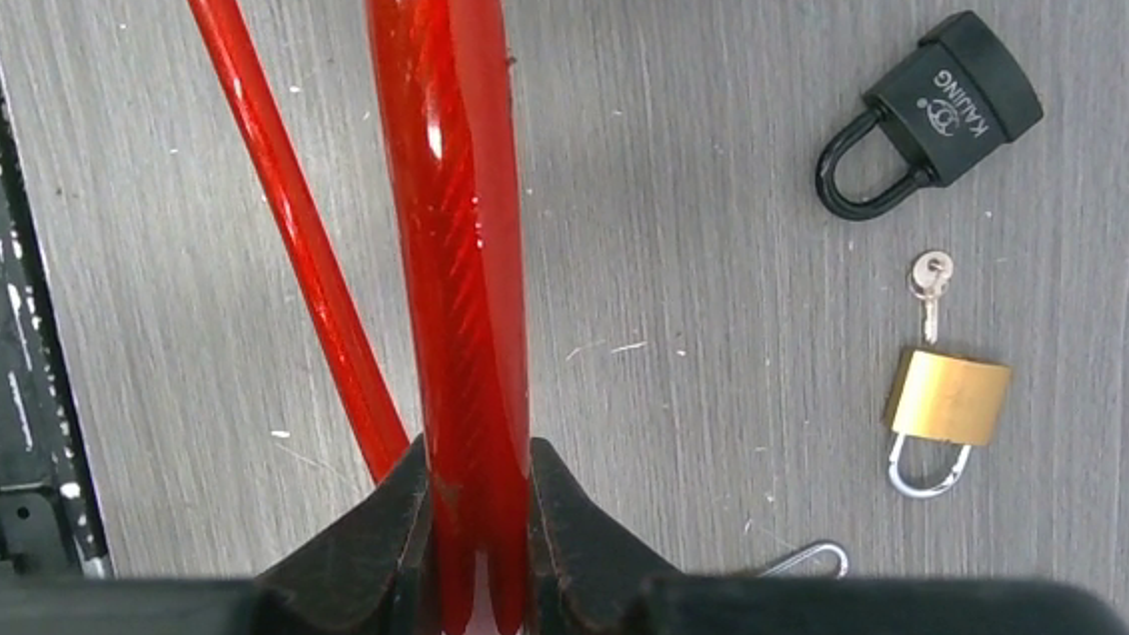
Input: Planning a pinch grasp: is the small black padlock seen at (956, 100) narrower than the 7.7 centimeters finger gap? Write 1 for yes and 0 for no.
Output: 1
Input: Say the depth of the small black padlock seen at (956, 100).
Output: 32.1 centimeters
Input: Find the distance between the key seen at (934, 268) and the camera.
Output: 36.0 centimeters
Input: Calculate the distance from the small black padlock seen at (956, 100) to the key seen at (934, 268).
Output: 7.7 centimeters
